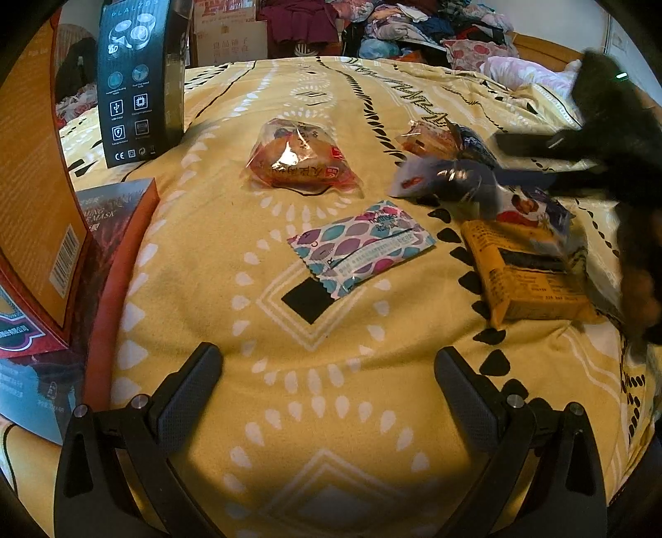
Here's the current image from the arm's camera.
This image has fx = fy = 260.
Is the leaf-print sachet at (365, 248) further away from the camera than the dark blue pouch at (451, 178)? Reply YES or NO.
NO
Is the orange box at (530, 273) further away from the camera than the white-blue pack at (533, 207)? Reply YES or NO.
NO
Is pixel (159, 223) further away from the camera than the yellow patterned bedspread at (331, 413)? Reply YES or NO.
YES
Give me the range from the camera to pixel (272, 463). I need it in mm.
66 mm
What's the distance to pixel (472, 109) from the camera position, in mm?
437 mm
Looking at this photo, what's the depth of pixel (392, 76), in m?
0.589 m
